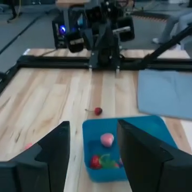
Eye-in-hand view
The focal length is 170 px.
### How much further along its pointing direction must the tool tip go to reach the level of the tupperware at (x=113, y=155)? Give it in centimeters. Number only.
24.1

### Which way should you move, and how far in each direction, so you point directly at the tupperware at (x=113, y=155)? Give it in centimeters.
7.8 right; 21.3 down

